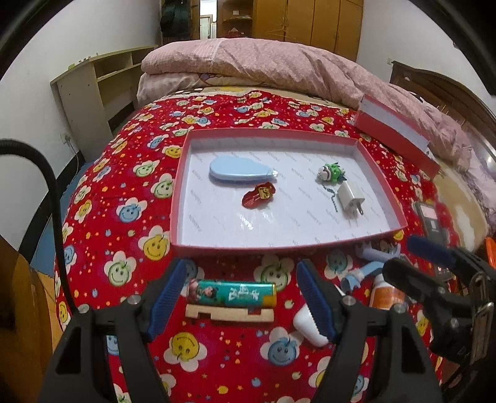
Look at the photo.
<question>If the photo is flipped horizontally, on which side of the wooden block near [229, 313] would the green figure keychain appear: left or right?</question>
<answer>left</answer>
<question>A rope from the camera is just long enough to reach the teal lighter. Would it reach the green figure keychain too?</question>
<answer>no</answer>
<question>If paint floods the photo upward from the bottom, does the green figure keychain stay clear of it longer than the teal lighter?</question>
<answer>yes</answer>
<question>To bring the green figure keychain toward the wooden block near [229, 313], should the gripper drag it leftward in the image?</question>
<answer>yes</answer>
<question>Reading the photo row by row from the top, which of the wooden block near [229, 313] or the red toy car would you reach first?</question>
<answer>the red toy car</answer>
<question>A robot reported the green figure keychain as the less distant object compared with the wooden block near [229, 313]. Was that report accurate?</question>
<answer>no</answer>
